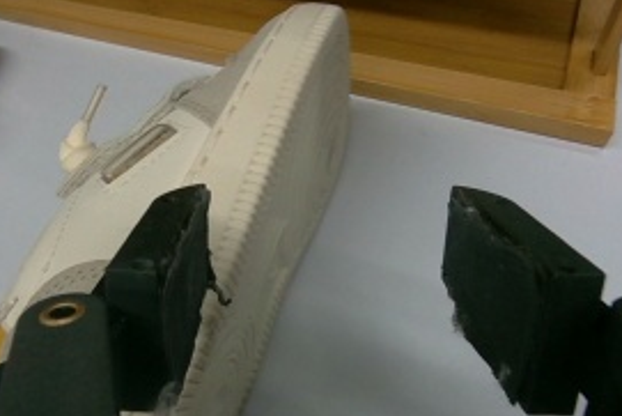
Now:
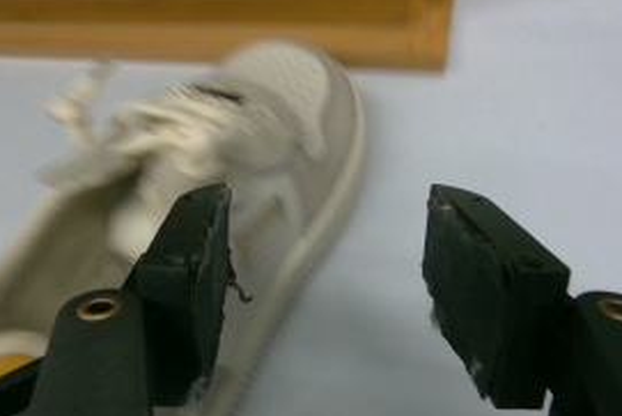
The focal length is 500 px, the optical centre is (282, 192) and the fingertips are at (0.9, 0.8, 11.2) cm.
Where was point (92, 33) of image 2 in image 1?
[223, 38]
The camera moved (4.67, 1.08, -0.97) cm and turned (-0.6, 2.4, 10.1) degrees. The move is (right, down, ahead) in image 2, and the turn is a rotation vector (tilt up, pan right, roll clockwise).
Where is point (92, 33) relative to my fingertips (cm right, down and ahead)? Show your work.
In image 1: (223, 38)
Lens distortion: small
Without the rotation = (223, 38) rotated by (0.6, -2.4, -10.1) degrees = (175, 46)
Parallax in x = 175 - 92 = 83 px
Pixels from centre = 175 - 282 = -107 px
Depth = (focal length × move right - pixels from centre × move ahead) / parallax = (500 × 4.67 - (-107) × (-0.97)) / 83 = (2335 - 103.79) / 83 = 2231.21 / 83 = 26.9 cm
Right of the camera = (x - centre x) × depth / focal length = (92 - 282) × 26.9 / 500 = -10.2 cm
Down from the camera = (y - centre y) × depth / focal length = (33 - 192) × 26.9 / 500 = -8.6 cm
Offset = (right, down, depth) - fingertips = (-10.2, -8.6, 26.9) - (0.9, 0.8, 11.2) = (-11.1, -9.4, 15.7) cm
Would closing now pinch that exact spot? no
